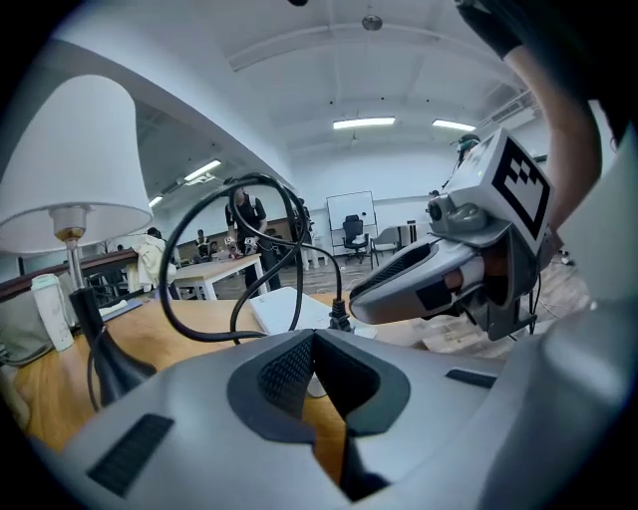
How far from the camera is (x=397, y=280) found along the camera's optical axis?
0.103 metres

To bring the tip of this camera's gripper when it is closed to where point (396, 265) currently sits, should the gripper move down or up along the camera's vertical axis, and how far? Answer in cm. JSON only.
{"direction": "up", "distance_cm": 4.3}

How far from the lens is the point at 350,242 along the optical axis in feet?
11.795

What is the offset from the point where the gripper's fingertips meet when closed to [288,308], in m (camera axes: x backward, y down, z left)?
(-0.119, 0.031, 0.052)

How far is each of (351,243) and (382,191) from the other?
1.602 meters

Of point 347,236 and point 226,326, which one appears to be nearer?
point 226,326

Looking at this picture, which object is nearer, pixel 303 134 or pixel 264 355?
pixel 264 355

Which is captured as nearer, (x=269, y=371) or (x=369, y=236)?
(x=269, y=371)

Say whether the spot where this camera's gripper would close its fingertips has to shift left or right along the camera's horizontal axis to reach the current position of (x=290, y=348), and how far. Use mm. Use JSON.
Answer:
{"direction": "left", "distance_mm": 23}

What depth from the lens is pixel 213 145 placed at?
246.3 centimetres

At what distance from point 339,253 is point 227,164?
3.734m

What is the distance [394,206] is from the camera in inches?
139.58

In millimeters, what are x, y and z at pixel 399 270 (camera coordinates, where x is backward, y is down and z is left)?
(-145, 16, -87)

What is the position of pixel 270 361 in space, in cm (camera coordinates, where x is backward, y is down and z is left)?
(-6.3, 5.2, 2.2)

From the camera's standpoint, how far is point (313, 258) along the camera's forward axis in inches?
146.38

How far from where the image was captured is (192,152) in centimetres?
240.0

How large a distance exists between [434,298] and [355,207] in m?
3.889

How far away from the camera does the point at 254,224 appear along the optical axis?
1.528 m

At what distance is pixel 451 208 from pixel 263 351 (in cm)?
17.7

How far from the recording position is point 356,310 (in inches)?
4.66

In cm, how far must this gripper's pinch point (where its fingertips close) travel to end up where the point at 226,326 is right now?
22.1

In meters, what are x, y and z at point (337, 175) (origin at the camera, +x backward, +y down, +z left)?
(-3.556, -2.031, -0.534)

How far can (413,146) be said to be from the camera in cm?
313.5

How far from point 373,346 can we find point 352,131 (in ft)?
13.818

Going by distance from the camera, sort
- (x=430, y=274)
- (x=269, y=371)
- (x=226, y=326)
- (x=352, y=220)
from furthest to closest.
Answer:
(x=352, y=220), (x=226, y=326), (x=430, y=274), (x=269, y=371)

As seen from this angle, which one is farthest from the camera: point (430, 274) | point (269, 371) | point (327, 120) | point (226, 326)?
point (327, 120)

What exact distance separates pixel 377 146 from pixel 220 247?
5276mm
